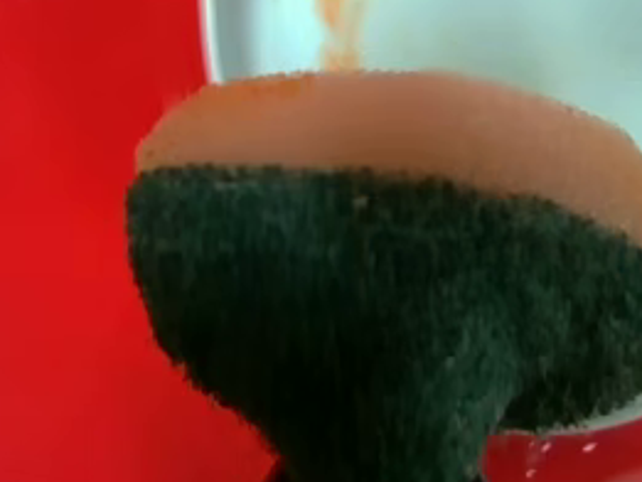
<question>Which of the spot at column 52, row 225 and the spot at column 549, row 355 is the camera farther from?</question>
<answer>the spot at column 52, row 225</answer>
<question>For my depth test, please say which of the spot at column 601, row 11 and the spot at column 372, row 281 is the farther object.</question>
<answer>the spot at column 601, row 11</answer>
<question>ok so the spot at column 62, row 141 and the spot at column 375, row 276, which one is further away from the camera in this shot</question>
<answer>the spot at column 62, row 141</answer>
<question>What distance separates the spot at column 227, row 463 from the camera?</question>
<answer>18.5cm</answer>
